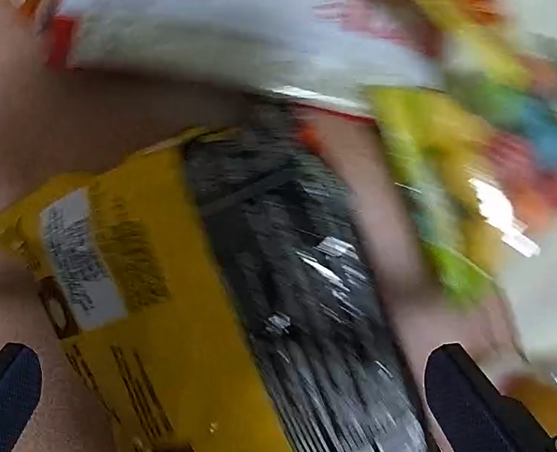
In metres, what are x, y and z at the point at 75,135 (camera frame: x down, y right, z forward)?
(-0.026, -0.057, 0.122)

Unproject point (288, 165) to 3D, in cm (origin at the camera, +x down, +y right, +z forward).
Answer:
(-1.3, 0.2, 10.0)

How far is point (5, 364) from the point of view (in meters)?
0.087

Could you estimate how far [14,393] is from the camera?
0.287ft

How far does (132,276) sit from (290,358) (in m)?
0.038

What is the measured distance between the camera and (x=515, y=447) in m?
0.070

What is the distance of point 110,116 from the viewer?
0.402 feet

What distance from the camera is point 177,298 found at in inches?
3.71

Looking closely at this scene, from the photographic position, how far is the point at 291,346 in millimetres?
94

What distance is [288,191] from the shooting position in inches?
3.89

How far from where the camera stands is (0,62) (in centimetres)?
11.4

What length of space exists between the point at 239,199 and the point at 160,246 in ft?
0.063

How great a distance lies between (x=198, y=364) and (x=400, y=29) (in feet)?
0.342

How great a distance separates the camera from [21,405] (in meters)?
0.090

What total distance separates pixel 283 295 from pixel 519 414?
0.182ft

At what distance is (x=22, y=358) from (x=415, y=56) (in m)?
0.131

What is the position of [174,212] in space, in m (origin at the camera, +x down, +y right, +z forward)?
(-0.003, -0.021, 0.094)

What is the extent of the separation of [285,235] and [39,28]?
0.095 metres
